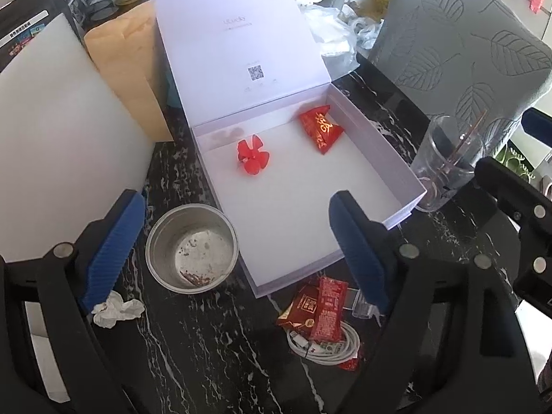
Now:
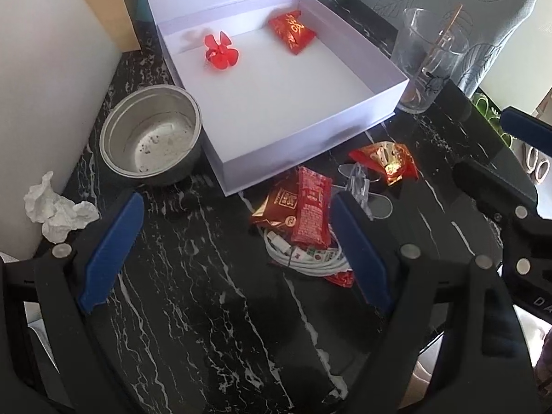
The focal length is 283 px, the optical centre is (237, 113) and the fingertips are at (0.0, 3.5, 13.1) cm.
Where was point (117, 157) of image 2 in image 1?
[161, 267]
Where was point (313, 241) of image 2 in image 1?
[326, 338]
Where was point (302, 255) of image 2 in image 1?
[317, 349]
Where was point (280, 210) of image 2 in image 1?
[301, 314]
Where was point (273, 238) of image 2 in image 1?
[294, 336]
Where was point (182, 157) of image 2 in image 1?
[221, 280]
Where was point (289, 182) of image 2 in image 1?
[311, 287]
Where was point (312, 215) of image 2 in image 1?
[327, 319]
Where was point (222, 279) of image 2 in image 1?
[250, 363]
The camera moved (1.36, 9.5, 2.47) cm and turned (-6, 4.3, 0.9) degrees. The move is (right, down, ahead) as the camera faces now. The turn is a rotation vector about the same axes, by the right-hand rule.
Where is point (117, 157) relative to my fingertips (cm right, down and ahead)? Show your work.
In image 1: (161, 267)
Lens distortion: too large to triangulate
Depth ≈ 25.1 cm
Right of the camera ≈ -11.5 cm
Down from the camera ≈ 4.2 cm
Offset = (right, down, depth) − fingertips = (-11.5, 4.2, 25.1) − (0.0, 3.5, 13.1) = (-11.5, 0.7, 12.0) cm
Between the fingers? no
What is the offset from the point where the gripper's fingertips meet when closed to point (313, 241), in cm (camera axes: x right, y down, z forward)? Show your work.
In image 1: (326, 338)
Lens distortion: too large to triangulate
Depth ≈ 20.6 cm
Right of the camera ≈ 6.1 cm
Down from the camera ≈ 10.3 cm
Offset = (right, down, depth) − fingertips = (6.1, 10.3, 20.6) − (0.0, 3.5, 13.1) = (6.1, 6.8, 7.5) cm
Between the fingers? no
